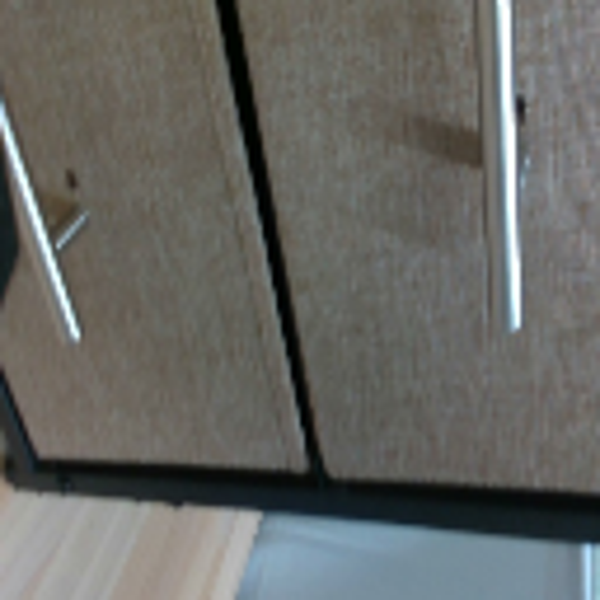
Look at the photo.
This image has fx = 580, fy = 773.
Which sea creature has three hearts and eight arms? The octopus
Given pixel 527,63 and pixel 428,302, return the one farther from the camera. pixel 428,302
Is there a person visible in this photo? No, there is no person in view.
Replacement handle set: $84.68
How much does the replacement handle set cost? It costs $84.68.
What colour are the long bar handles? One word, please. Silver
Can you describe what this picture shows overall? It is a tilted close-up of two brown, fabric-textured panels that look like cabinet doors, each with a long metal bar handle. A dark gap separates the panels and a dark frame runs along beneath them. At the bottom there is a pale wood-like surface on the left and a smooth grey-blue surface on the right.
